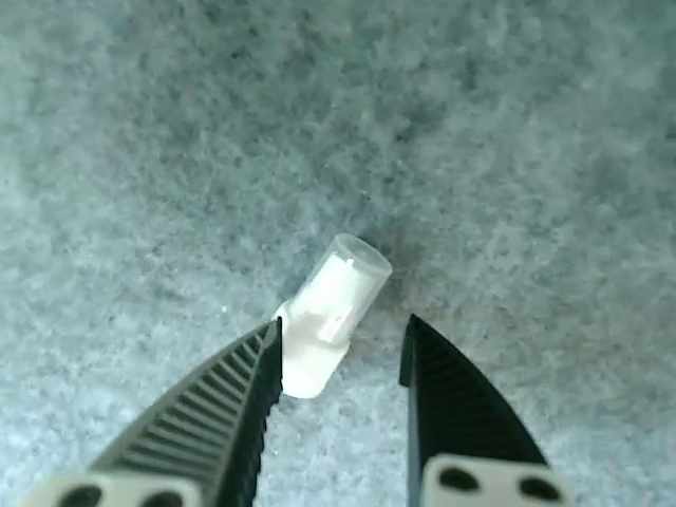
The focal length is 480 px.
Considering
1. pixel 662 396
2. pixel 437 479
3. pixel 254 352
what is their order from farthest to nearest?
pixel 662 396 → pixel 254 352 → pixel 437 479

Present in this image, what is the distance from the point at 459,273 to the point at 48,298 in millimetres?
122

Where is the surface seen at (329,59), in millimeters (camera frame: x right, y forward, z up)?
(-2, 117, 49)

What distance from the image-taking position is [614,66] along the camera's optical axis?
0.382ft

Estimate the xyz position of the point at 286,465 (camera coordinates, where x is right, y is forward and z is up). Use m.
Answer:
(-0.018, 0.166, -0.072)

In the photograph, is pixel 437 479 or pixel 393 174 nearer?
pixel 437 479

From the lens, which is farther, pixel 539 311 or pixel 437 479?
pixel 539 311

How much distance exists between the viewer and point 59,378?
0.501 feet

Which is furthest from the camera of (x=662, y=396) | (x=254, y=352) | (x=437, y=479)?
(x=662, y=396)

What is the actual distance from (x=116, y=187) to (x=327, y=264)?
0.061 metres

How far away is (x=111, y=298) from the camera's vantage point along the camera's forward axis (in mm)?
142

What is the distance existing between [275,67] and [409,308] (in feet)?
0.252

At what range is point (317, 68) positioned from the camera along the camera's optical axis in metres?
0.118

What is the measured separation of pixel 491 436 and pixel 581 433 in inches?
3.90

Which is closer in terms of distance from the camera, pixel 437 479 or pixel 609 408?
pixel 437 479

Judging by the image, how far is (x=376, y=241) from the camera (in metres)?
0.135

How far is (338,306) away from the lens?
13.2cm

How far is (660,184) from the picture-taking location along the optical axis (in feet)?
0.419

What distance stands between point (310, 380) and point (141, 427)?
0.055 meters

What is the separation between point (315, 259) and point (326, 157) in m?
0.029

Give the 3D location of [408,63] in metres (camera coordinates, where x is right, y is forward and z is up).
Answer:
(0.017, 0.117, 0.048)

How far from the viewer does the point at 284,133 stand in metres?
0.124

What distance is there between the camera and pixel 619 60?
116 millimetres
